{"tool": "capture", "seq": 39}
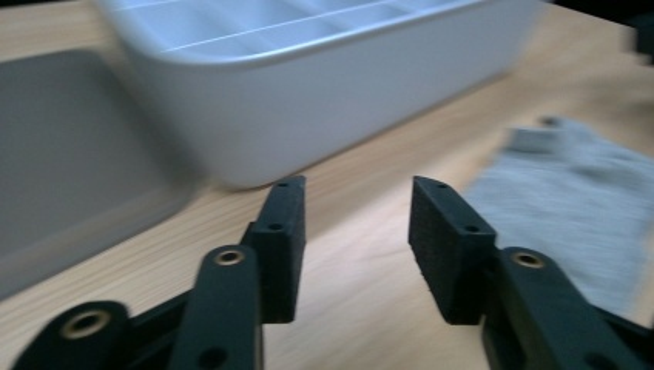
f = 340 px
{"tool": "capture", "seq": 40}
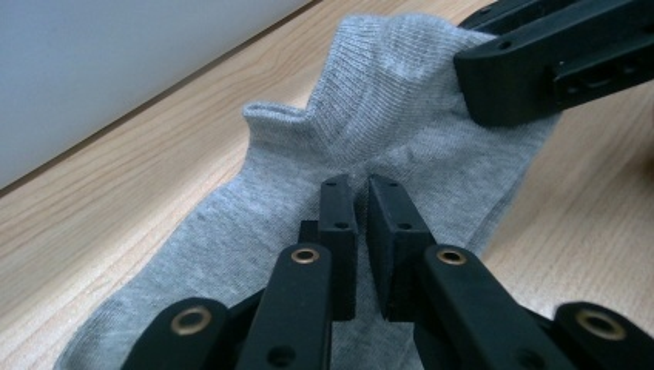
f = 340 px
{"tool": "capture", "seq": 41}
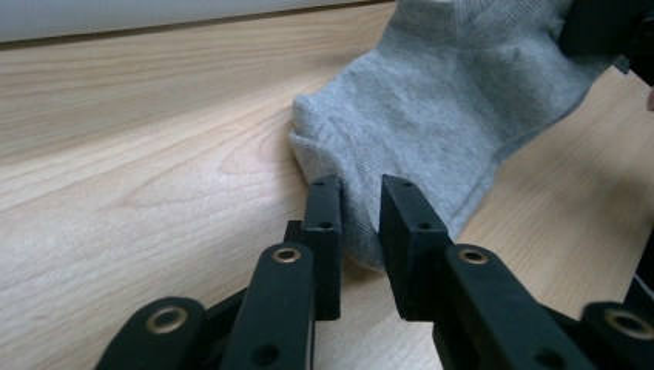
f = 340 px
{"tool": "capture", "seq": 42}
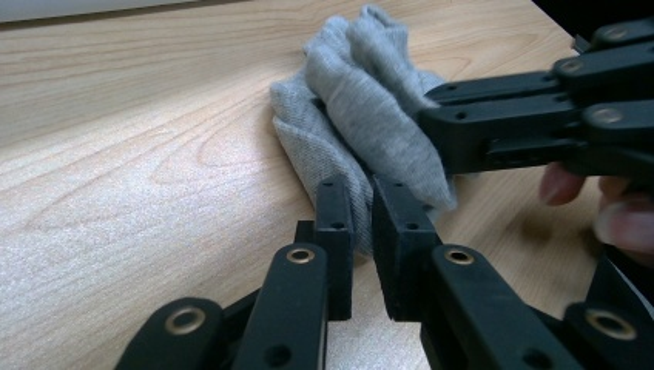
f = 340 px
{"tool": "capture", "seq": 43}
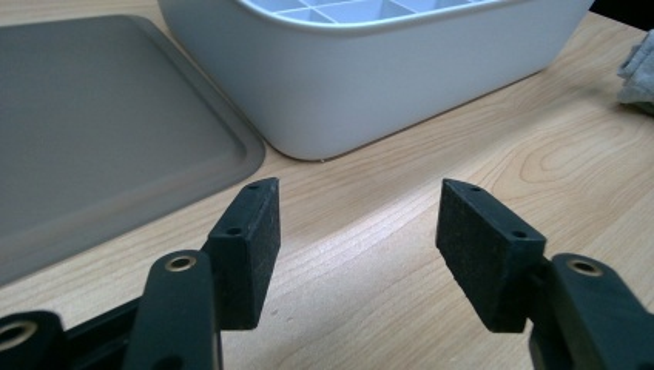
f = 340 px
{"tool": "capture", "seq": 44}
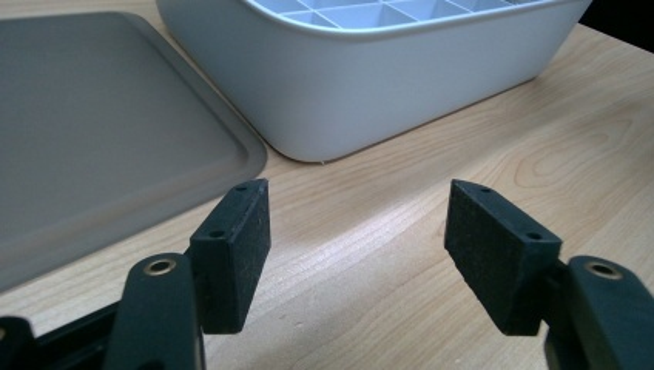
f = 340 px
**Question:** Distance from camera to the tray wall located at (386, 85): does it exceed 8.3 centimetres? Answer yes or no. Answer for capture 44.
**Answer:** Yes.

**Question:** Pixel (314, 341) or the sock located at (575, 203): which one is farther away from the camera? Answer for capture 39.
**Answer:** sock located at (575, 203)

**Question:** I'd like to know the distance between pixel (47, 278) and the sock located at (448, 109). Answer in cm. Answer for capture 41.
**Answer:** 15.6

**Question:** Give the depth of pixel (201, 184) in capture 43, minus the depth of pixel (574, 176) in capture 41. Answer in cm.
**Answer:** -3.2

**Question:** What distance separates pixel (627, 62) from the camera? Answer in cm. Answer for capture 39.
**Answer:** 33.4

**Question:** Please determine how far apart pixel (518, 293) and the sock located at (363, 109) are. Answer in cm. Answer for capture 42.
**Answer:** 10.4

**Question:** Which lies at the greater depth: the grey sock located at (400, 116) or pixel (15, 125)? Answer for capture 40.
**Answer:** pixel (15, 125)

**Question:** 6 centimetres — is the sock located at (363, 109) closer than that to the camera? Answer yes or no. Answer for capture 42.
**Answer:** No.

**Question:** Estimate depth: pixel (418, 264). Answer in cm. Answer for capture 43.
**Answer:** 15.2

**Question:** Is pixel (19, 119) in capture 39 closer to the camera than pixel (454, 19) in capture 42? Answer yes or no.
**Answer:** Yes.

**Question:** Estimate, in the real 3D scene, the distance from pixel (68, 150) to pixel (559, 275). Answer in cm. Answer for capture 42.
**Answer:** 19.9

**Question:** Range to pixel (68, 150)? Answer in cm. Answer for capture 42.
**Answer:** 9.6

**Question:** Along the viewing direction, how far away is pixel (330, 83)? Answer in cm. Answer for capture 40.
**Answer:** 8.6

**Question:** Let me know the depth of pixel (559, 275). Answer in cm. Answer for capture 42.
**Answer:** 15.4

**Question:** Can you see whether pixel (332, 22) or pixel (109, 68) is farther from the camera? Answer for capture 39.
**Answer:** pixel (109, 68)

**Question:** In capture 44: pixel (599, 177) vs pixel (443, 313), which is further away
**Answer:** pixel (599, 177)

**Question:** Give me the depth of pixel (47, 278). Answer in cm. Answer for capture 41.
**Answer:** 8.2

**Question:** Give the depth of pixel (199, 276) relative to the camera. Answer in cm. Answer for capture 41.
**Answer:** 9.5

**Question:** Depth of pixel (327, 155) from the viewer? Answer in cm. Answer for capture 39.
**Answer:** 20.5

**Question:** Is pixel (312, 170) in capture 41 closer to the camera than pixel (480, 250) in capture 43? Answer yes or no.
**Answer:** No.

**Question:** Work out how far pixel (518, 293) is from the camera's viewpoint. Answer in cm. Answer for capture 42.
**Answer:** 13.7

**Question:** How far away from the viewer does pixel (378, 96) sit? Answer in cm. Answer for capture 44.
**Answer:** 17.2

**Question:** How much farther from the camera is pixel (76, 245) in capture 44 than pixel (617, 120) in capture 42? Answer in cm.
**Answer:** 5.3

